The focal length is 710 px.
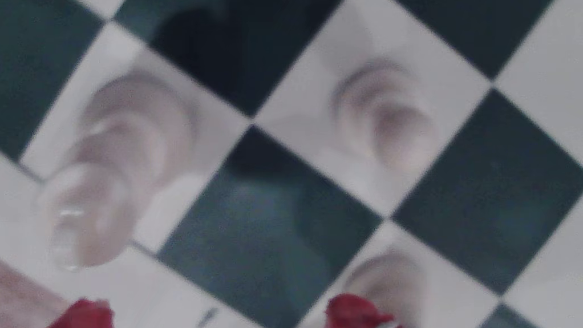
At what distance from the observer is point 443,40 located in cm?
14.1

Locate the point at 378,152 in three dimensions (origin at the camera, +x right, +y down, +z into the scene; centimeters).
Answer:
(1.5, -0.2, 12.0)

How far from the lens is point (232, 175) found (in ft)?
0.486

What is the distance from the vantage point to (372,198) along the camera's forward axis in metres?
0.150

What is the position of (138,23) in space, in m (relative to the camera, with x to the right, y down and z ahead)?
(-0.031, -0.029, 0.139)

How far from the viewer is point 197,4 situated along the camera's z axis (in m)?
0.138

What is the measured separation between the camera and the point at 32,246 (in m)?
0.151

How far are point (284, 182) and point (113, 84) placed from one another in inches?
1.62

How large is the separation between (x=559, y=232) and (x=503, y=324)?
2.6 cm

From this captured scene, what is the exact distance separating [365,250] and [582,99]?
60 mm

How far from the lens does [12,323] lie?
0.157 metres

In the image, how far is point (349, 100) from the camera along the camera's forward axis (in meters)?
0.140

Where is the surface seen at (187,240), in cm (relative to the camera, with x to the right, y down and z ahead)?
(-2.2, 1.7, 15.2)

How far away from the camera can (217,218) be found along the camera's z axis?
0.150m

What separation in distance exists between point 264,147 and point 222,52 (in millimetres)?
22

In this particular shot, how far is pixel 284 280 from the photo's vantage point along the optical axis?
15.5 centimetres

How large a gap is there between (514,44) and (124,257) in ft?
0.319
